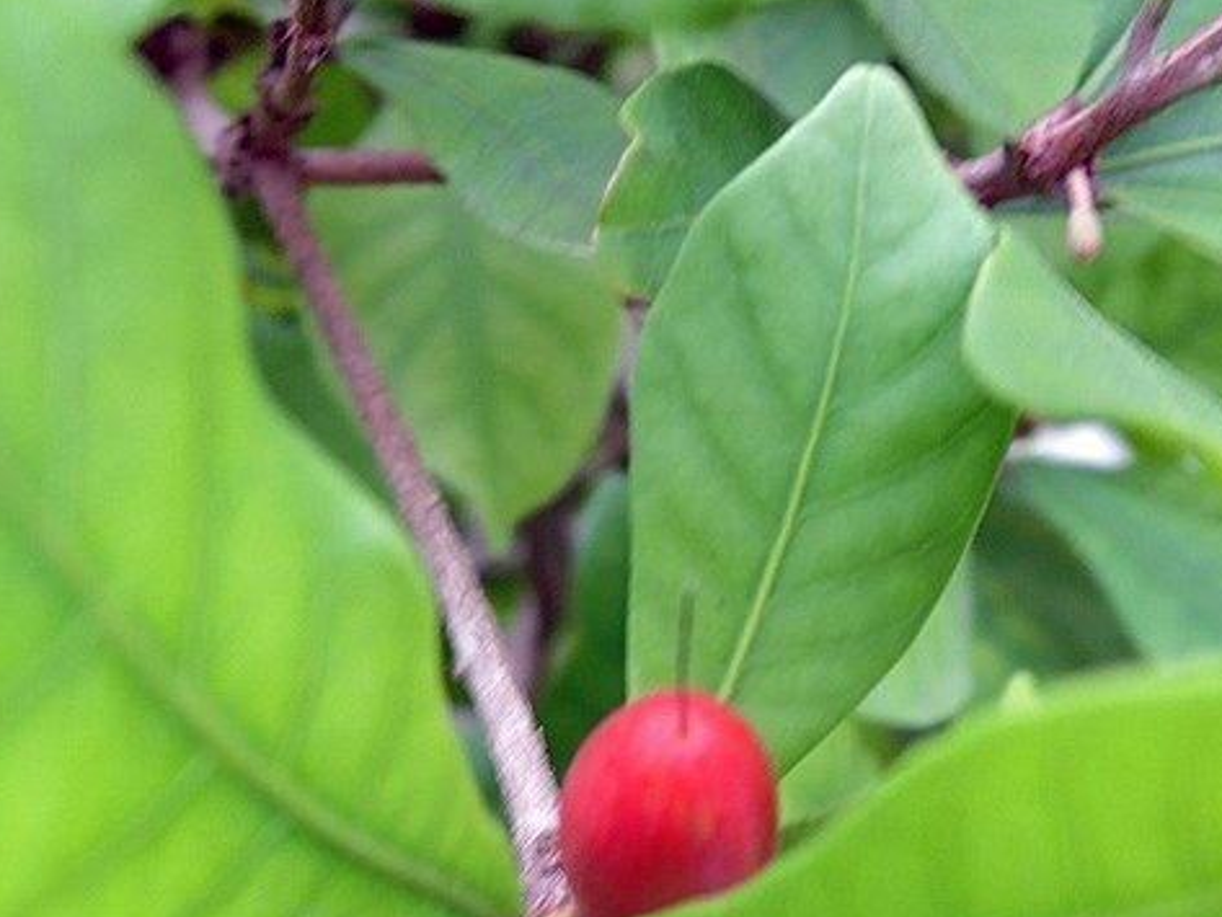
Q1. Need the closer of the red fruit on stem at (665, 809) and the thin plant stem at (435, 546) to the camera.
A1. the red fruit on stem

